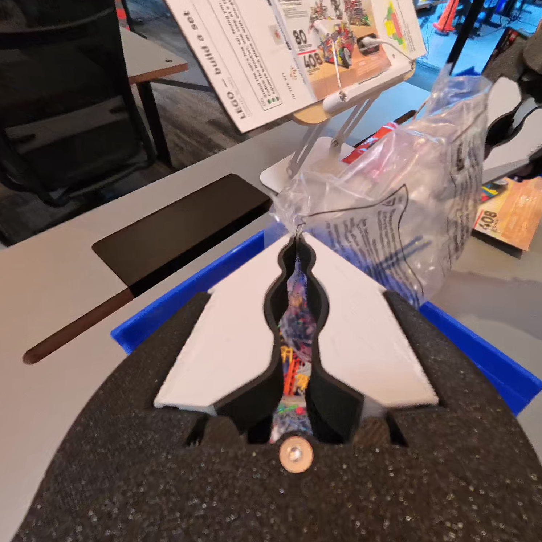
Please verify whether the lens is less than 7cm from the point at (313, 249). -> No.
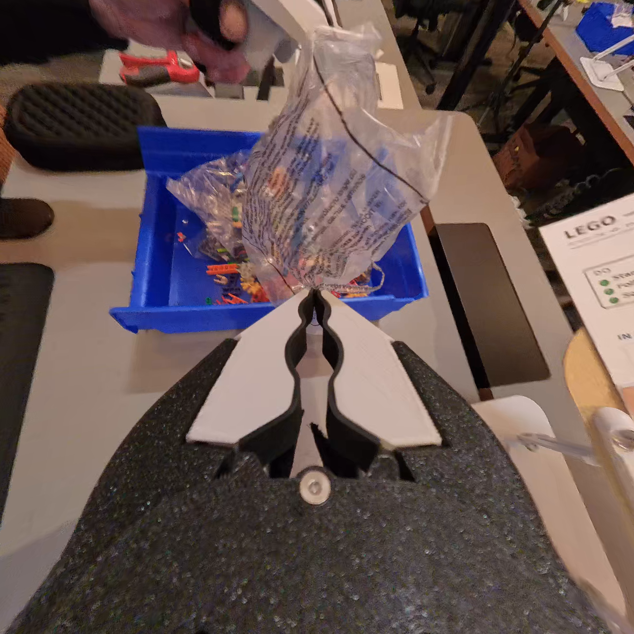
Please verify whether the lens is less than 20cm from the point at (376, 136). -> Yes.
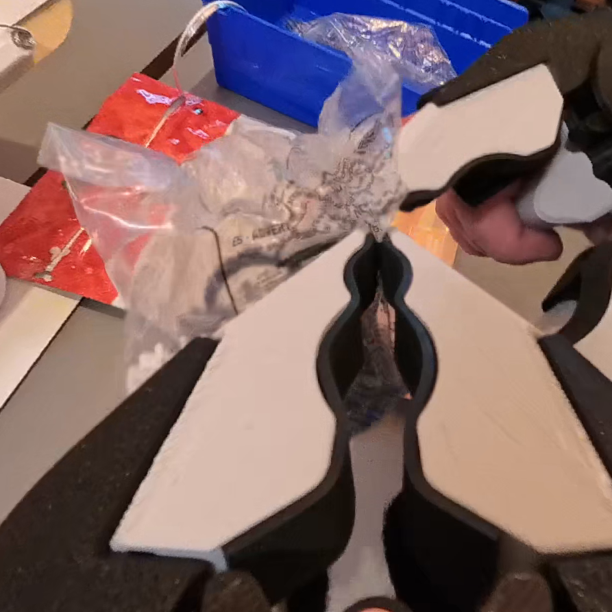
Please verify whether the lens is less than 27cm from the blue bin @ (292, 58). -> No.
